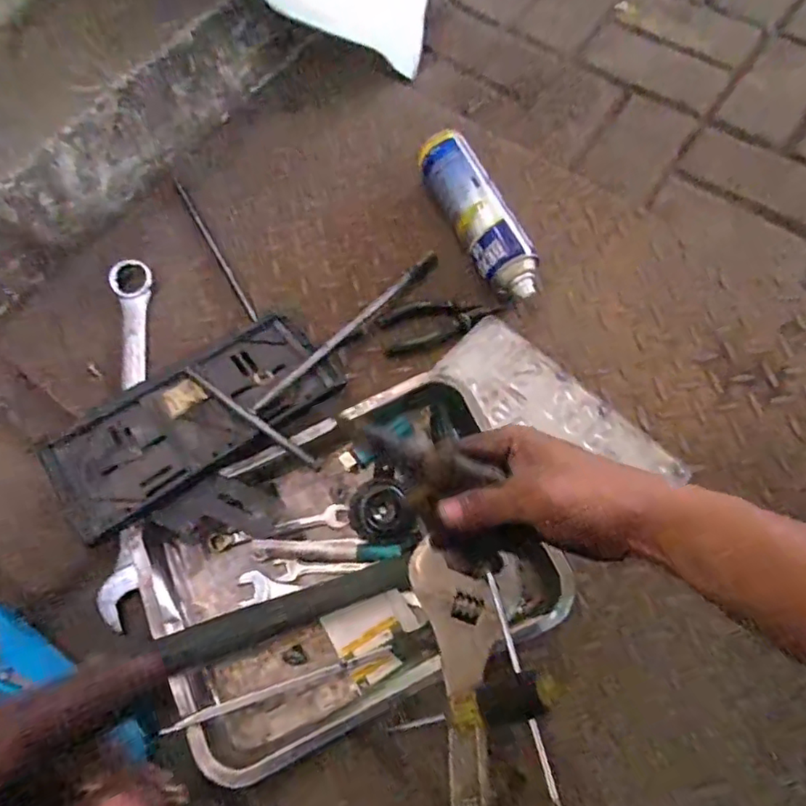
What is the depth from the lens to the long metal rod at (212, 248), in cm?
69.6
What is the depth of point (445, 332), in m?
0.647
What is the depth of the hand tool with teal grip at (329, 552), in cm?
55.4
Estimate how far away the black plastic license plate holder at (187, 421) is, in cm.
58.5
